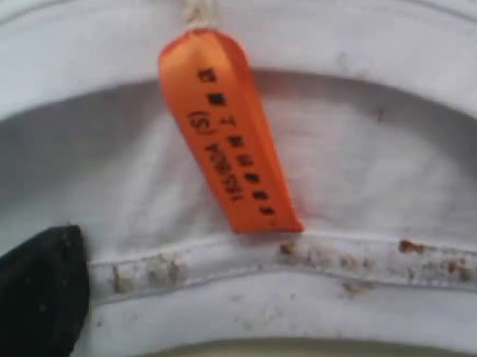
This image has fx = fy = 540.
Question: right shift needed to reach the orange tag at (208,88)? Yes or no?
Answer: No

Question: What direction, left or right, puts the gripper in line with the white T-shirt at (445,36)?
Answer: Going by the photo, right.

